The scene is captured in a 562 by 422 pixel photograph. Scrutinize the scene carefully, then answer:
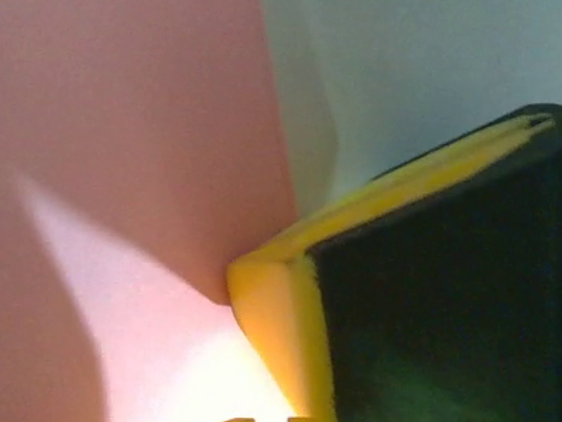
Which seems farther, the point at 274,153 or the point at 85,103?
the point at 274,153

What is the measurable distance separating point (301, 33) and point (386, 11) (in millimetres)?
23

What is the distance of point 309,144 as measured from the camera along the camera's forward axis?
12.0 centimetres

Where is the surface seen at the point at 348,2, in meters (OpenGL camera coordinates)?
(0.014, 0.043, -0.117)

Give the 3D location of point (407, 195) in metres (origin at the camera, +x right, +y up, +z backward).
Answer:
(0.019, 0.002, -0.084)

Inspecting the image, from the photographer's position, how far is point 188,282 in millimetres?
111

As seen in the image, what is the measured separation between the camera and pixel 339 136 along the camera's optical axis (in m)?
0.12

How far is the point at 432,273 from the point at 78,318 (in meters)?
0.06

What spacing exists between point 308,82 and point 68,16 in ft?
0.16

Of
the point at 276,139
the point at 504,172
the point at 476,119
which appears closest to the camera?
the point at 504,172

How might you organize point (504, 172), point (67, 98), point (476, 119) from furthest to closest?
point (476, 119) > point (67, 98) > point (504, 172)

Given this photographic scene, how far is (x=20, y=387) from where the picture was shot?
3.79 inches

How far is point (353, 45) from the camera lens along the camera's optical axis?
120mm

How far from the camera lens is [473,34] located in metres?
0.14

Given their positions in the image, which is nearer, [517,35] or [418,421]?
[418,421]

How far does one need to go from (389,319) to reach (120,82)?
0.194 ft

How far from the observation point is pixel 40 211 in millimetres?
92

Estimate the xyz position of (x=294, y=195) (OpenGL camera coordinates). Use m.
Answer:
(0.003, 0.003, -0.120)

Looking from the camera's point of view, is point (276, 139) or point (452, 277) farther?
point (276, 139)

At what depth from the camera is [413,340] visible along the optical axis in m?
0.08

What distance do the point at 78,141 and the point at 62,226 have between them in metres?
0.01

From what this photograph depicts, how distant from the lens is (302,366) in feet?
0.29
